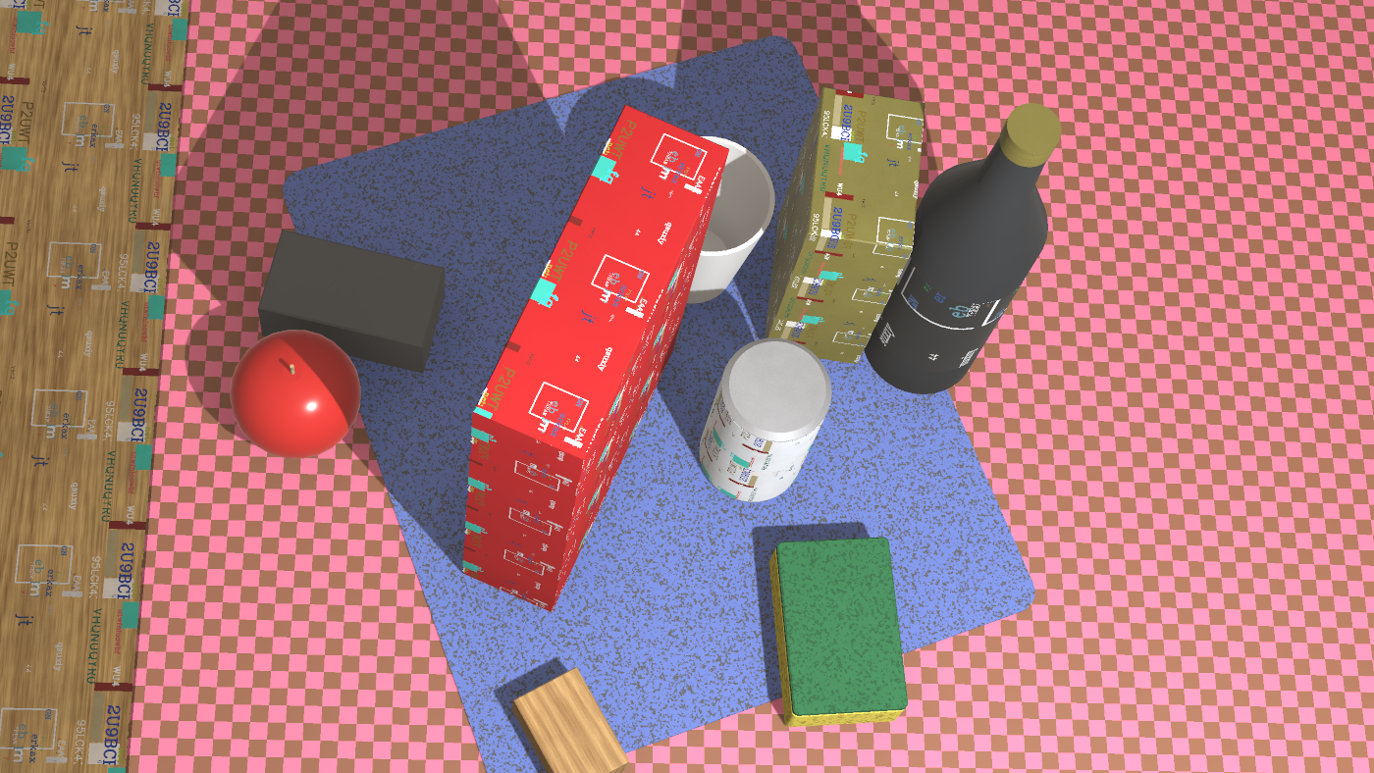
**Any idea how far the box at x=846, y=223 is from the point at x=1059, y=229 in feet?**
~0.9 ft

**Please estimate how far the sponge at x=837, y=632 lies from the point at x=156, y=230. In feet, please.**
~4.2 ft

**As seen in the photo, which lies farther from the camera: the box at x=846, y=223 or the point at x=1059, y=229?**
the point at x=1059, y=229

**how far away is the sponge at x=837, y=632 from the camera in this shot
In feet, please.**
~4.5 ft

